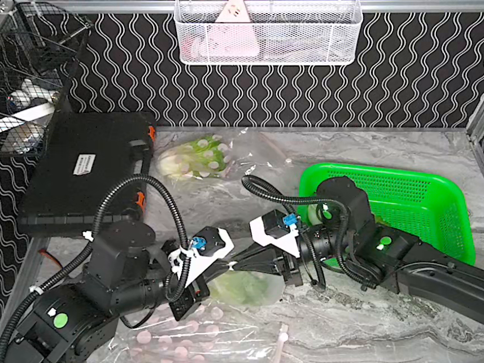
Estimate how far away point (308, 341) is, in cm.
85.7
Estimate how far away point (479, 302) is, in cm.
49.0
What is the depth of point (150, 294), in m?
0.550
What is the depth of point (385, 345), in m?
0.850
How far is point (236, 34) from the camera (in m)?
0.881
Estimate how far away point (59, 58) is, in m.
0.937
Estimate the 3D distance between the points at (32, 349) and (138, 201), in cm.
56.3
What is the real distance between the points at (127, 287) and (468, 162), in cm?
100.1
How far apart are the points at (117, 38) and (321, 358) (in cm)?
87.7
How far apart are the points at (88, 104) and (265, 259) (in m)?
0.827
